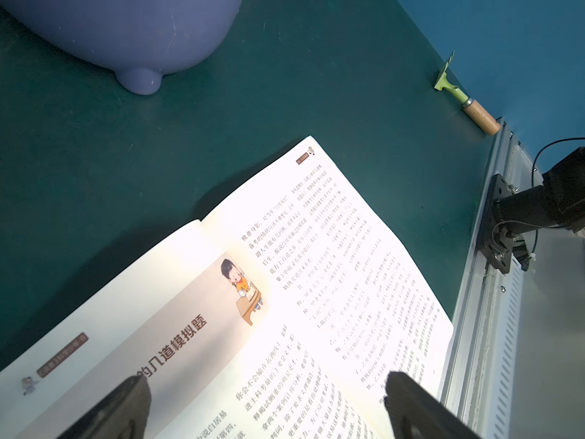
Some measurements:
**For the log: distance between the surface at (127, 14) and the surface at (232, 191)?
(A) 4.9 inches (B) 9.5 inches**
A

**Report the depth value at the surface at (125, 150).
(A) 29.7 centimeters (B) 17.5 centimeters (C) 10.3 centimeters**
B

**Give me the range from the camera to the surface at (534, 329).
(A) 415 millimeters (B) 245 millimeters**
A

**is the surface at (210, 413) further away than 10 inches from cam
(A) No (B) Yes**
A

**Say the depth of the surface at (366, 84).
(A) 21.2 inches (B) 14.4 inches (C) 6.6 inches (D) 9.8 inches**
B

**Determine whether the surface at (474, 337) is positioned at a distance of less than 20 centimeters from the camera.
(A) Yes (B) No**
B

